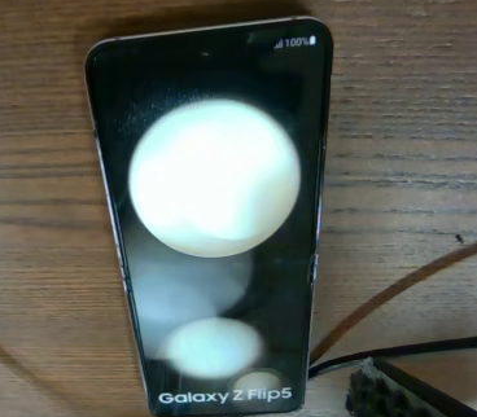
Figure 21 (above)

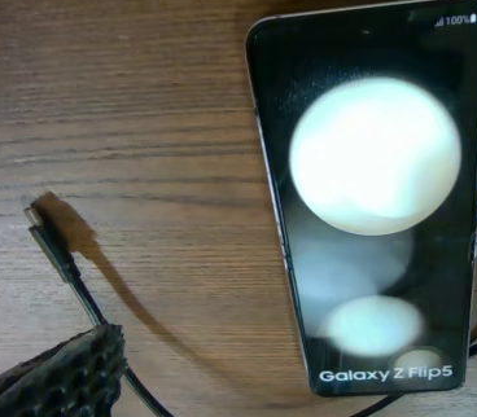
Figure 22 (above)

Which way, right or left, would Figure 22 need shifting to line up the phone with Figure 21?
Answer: left
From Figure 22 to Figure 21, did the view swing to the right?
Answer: yes
